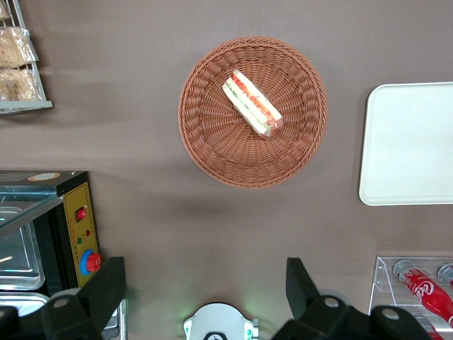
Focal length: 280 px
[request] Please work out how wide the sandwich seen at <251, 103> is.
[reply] around 51 millimeters
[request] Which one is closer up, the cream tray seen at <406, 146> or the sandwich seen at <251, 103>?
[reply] the sandwich
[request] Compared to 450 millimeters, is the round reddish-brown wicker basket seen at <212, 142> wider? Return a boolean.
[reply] false
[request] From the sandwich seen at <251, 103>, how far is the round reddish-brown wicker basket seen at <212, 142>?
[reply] around 146 millimeters
